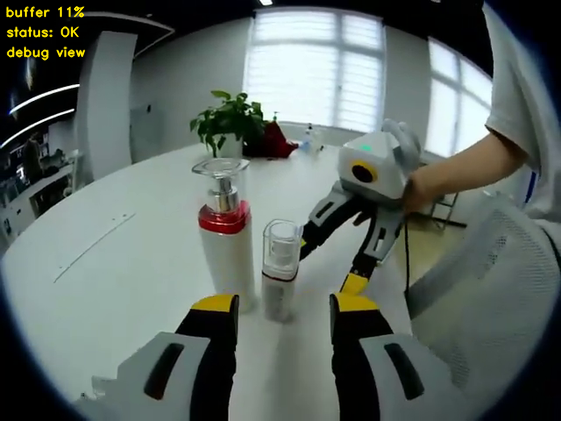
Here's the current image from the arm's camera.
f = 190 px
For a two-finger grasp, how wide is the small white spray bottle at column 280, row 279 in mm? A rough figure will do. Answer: 29
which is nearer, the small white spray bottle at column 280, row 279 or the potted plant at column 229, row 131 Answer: small white spray bottle
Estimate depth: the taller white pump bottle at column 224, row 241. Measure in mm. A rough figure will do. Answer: 138
